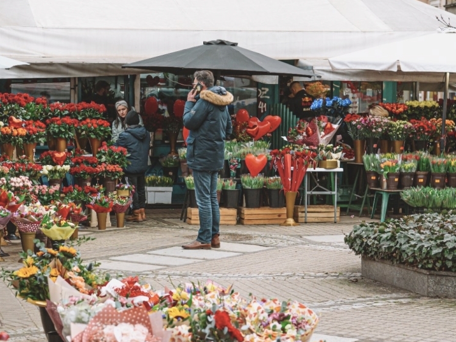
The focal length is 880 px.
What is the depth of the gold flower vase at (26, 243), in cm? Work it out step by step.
Edges: (27, 232), (27, 251)
True size: about 20.9 cm
Size in the image = 251 - 232 = 19 px
Distance = focal length * true size / size in the image = 880 * 20.9 / 19 = 968.0 cm
